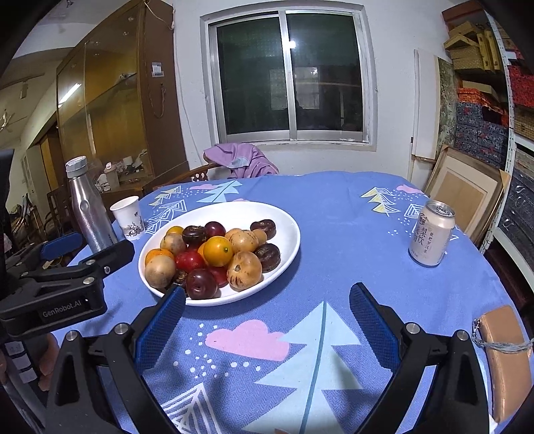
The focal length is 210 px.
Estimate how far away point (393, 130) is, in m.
1.11
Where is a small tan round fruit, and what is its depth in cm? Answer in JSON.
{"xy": [160, 270], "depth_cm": 21.5}
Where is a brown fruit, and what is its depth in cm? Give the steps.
Pixel: (243, 273)
Opposite edges: (227, 279), (259, 261)
Span in the image = sqrt((259 - 227)^2 + (279 - 261)^2) = 37 px
Actual span: about 4.5 cm
Depth = focal length * actual span / span in the image = 210 * 4.5 / 37 = 25.5 cm
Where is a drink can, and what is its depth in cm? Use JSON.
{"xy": [434, 226], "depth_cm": 21.9}
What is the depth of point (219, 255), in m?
0.23
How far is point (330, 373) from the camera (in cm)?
15.4
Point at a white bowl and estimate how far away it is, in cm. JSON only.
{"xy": [232, 214], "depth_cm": 40.3}
